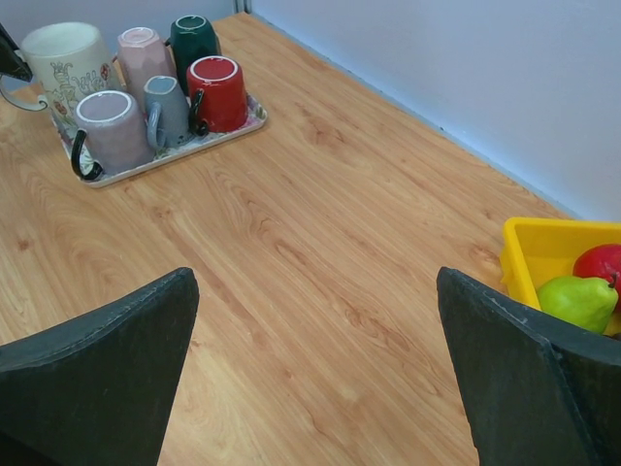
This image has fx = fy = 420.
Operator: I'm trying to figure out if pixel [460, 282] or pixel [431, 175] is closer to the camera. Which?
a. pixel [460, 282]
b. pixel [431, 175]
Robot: a
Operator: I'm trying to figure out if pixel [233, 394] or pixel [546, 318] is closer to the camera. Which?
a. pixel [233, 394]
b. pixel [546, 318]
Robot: b
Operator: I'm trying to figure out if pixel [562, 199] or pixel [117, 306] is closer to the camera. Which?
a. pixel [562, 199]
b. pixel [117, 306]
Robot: b
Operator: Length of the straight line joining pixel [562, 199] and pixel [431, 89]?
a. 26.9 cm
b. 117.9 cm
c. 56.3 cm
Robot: a
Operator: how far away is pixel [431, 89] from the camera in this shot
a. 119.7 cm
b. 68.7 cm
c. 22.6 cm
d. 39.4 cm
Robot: b
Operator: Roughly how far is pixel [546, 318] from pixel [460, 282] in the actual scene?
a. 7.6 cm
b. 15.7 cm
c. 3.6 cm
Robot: c
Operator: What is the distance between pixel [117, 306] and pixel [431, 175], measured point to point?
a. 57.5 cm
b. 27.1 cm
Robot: a
